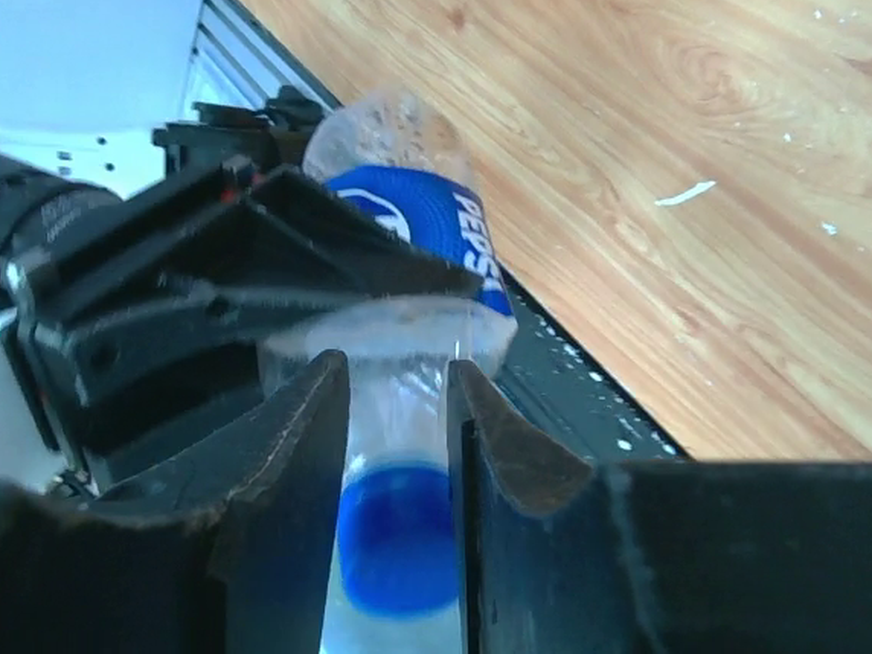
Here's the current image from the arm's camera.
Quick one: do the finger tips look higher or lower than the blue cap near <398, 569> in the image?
Higher.

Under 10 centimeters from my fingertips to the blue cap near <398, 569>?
Yes.

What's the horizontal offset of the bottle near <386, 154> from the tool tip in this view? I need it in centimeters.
Left 0.9 centimeters.

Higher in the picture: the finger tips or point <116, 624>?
The finger tips.

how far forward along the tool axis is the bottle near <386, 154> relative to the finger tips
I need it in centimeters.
12.6 centimeters.

